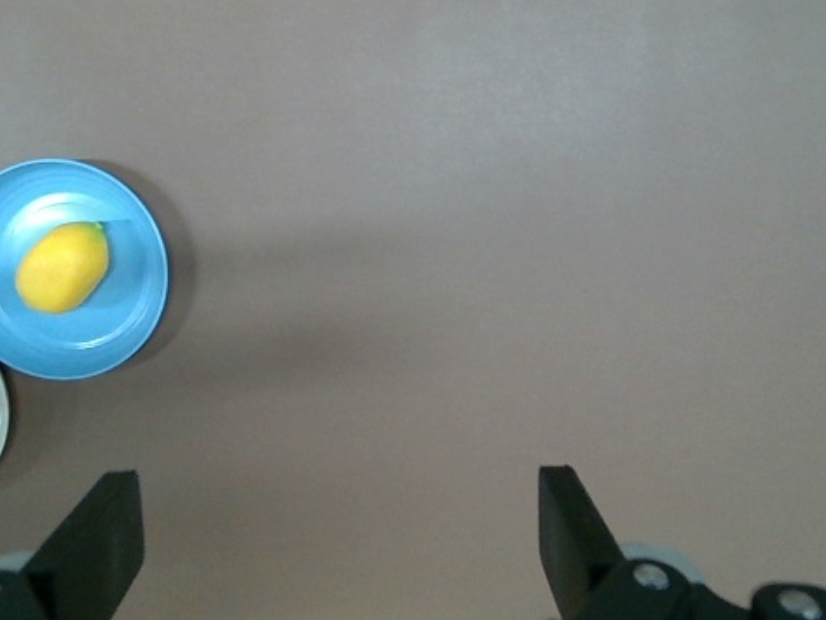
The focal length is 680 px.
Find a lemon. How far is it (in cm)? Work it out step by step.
Location: (61, 266)
Endpoints: (25, 303), (104, 234)
Apparent size = √((104 − 25)² + (303 − 234)²) = 105 px
Real size ≈ 8.3 cm
Distance from the camera = focal length × real size / apparent size = 680 × 8.3 / 105 = 53.8 cm
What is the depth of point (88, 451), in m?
0.62
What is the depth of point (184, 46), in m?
0.58
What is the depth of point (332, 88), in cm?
58.3
